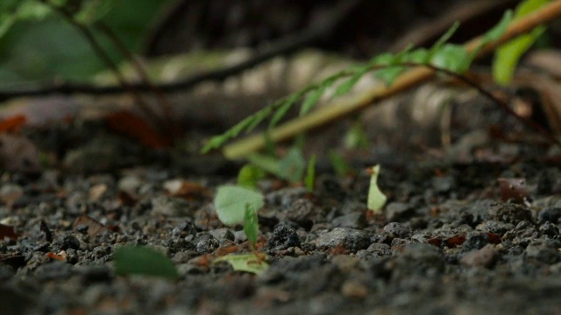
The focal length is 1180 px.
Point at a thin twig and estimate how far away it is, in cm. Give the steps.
Pixel: (140, 74)
Opposite edges: (102, 22), (176, 130)
Size in the image = √((176 − 102)² + (130 − 22)²) = 131 px
Physical size ≈ 6.3 cm
Depth = focal length × physical size / size in the image = 1180 × 6.3 / 131 = 56.7 cm
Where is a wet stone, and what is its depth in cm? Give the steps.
Pixel: (344, 239)
Opposite edges: (316, 240), (369, 239)
Size in the image = √((369 − 316)² + (240 − 239)²) = 53 px
Physical size ≈ 1.6 cm
Depth = focal length × physical size / size in the image = 1180 × 1.6 / 53 = 35.6 cm
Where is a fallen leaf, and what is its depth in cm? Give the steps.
Pixel: (136, 129)
Opposite edges: (108, 115), (168, 146)
Size in the image = √((168 − 108)² + (146 − 115)²) = 68 px
Physical size ≈ 3.3 cm
Depth = focal length × physical size / size in the image = 1180 × 3.3 / 68 = 57.3 cm
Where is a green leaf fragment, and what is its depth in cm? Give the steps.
Pixel: (143, 262)
Opposite edges: (113, 256), (176, 269)
Size in the image = √((176 − 113)² + (269 − 256)²) = 64 px
Physical size ≈ 1.7 cm
Depth = focal length × physical size / size in the image = 1180 × 1.7 / 64 = 31.3 cm
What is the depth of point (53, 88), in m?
0.580
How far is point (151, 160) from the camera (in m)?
0.537
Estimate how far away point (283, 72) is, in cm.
75.4
